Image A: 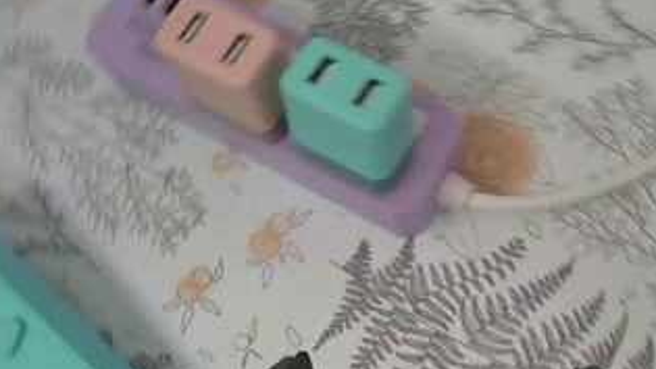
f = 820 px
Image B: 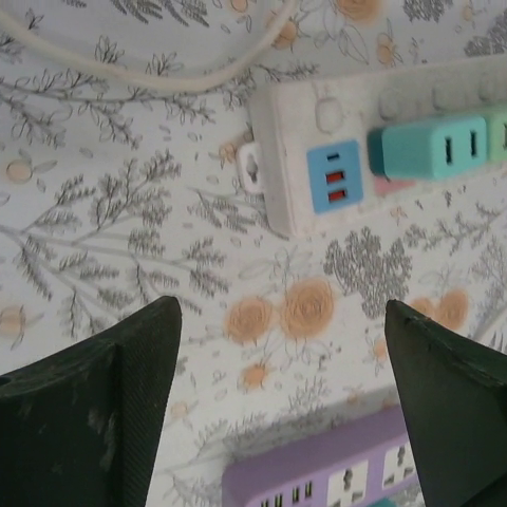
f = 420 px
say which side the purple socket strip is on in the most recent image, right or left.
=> right
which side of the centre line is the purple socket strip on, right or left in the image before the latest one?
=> left
